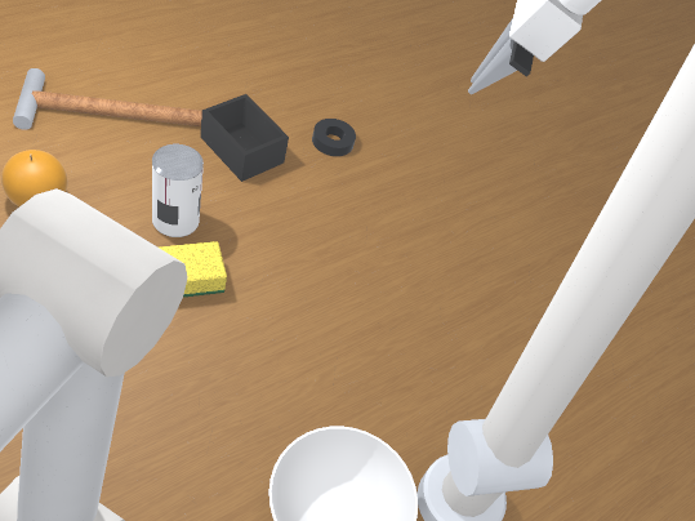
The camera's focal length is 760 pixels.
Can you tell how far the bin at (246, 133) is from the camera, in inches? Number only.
48.3
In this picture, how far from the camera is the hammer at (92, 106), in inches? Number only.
46.0
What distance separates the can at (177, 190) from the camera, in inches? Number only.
39.1
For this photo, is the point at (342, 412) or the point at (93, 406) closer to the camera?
point at (93, 406)
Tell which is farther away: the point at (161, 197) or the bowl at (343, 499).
point at (161, 197)
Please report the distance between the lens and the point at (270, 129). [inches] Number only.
46.6
